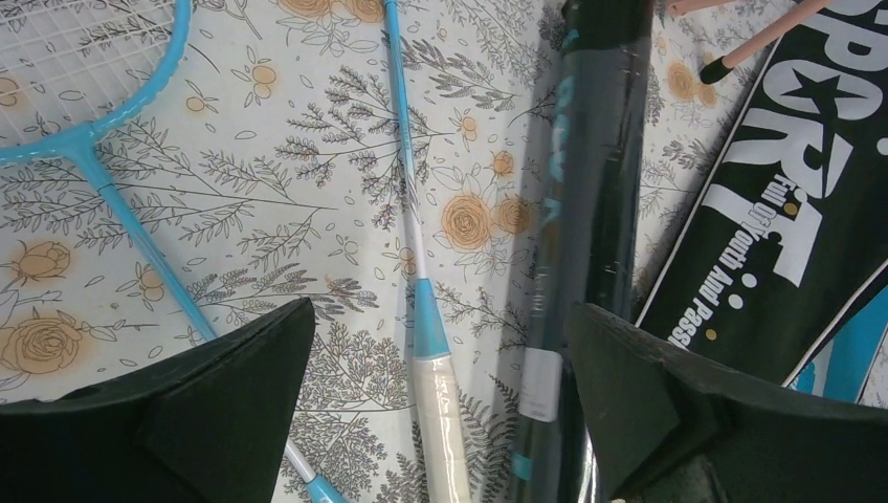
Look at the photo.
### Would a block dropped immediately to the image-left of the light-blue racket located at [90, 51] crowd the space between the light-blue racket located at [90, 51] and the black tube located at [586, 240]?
no

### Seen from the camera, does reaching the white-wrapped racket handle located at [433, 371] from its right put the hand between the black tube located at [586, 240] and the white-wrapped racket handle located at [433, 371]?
yes

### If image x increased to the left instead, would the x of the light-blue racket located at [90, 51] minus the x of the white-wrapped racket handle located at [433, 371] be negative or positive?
positive

